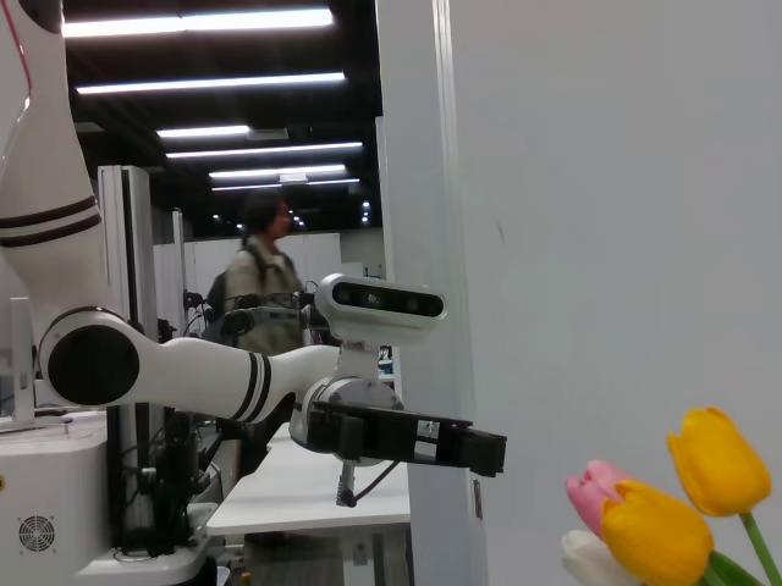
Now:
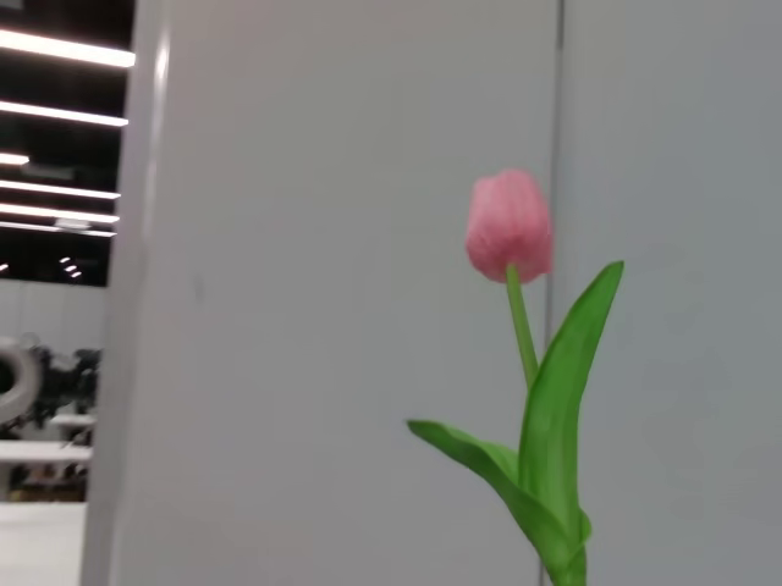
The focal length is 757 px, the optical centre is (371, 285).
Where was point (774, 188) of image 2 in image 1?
out of view
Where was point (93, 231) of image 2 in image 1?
[312, 182]
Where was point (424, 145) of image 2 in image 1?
[663, 90]
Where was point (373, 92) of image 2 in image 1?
[614, 54]
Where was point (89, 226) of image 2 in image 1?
[308, 178]
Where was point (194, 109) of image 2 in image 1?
[473, 97]
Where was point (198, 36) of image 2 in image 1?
[468, 39]
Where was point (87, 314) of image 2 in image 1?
[317, 259]
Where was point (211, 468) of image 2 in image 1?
[522, 365]
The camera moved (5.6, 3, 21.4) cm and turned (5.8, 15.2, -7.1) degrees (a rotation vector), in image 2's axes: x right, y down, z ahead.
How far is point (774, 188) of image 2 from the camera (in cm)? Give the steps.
Same point in image 1: out of view, so can't triangulate
Depth by eye: about 52.7 cm
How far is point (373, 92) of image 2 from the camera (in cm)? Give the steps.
Same point in image 1: (614, 54)
Lens distortion: small
With the camera's turn undone = (614, 54) rotated by (-5.8, -15.2, 7.1) degrees = (422, 162)
Parallax in y = 162 - 92 = 70 px
Pixels from centre = 162 - 285 = -123 px
Depth = (focal length * move down - pixels from centre * move ahead) / parallax = (757 * 3 - (-123) * 21.4) / 70 = (2271 - (-2632.2)) / 70 = 4903.2 / 70 = 70.0 cm
